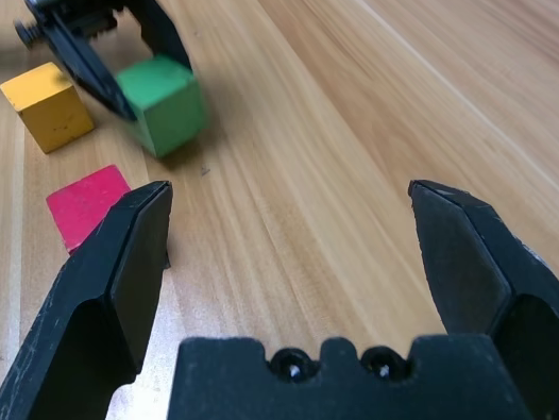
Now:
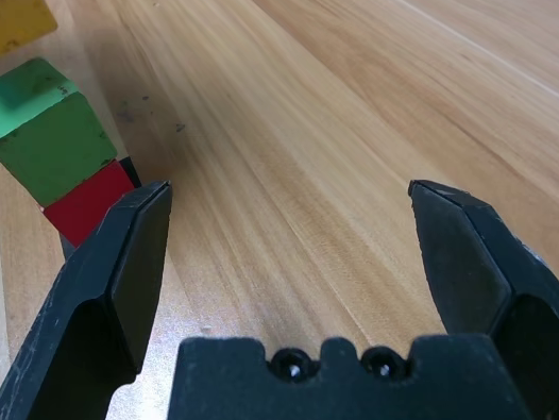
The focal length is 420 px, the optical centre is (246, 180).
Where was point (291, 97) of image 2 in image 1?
[315, 159]
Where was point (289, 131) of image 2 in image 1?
[308, 195]
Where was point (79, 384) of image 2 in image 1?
on the gripper
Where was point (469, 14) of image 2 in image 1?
[499, 99]
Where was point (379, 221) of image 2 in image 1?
[380, 306]
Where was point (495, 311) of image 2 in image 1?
on the gripper
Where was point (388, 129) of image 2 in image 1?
[402, 210]
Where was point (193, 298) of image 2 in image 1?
hidden
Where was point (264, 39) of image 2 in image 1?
[297, 92]
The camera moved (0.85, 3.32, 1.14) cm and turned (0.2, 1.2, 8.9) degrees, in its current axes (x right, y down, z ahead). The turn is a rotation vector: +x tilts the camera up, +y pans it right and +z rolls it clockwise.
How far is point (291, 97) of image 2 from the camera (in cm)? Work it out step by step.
Match in image 1: (315, 159)
Lens distortion: small
With the camera's turn undone = (315, 159) rotated by (-0.2, -1.2, -8.9) degrees = (302, 151)
Shift in y = 151 - 97 = 54 px
Pixels from centre = 151 - 180 = -29 px
Depth = (focal length * move down - pixels from centre * move ahead) / shift = (420 * 3.32 - (-29) * 1.14) / 54 = (1394.4 - (-33.06)) / 54 = 1427.46 / 54 = 26.4 cm
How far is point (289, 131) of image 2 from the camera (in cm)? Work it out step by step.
Match in image 1: (308, 195)
Lens distortion: small
With the camera's turn undone = (308, 195) rotated by (-0.2, -1.2, -8.9) degrees = (301, 187)
Shift in y = 187 - 131 = 56 px
Pixels from centre = 187 - 180 = 7 px
Depth = (focal length * move down - pixels from centre * move ahead) / shift = (420 * 3.32 - 7 * 1.14) / 56 = (1394.4 - 7.98) / 56 = 1386.42 / 56 = 24.8 cm
